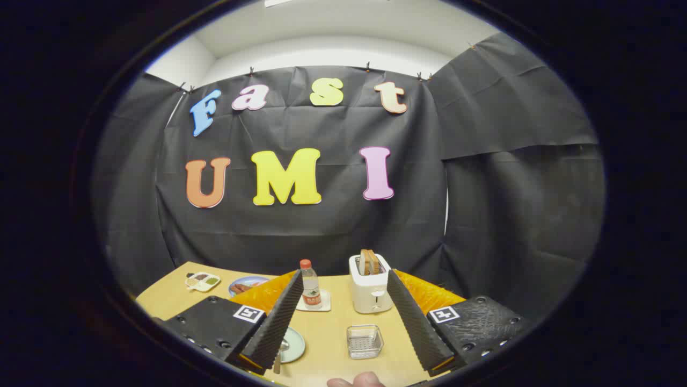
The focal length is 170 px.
- nearer of point <454, 134> and point <372, 282>: point <372, 282>
- point <296, 257> observed depth: 31.5 inches
- point <269, 102> z-depth: 30.7 inches
- range to point <280, 183>: 31.9 inches
